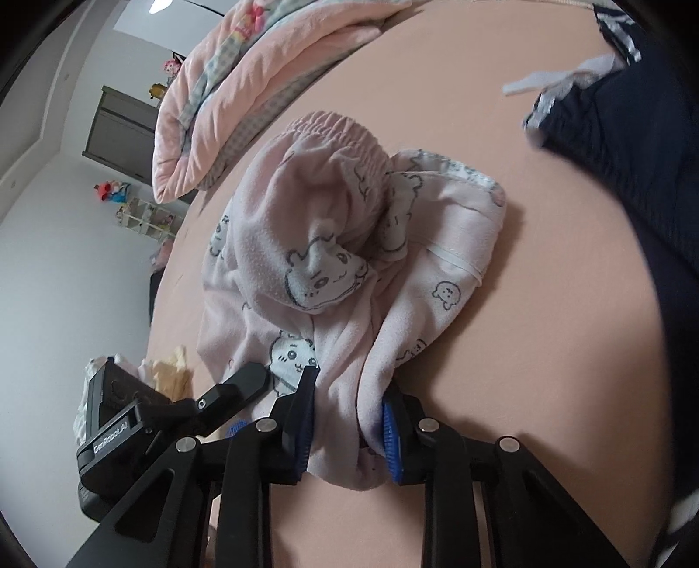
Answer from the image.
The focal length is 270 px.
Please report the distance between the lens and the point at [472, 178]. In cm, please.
10.2
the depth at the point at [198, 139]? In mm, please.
594
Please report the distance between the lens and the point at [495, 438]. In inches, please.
3.4
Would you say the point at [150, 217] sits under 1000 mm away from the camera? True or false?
false
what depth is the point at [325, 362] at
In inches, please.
4.3
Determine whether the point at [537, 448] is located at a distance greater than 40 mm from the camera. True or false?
true
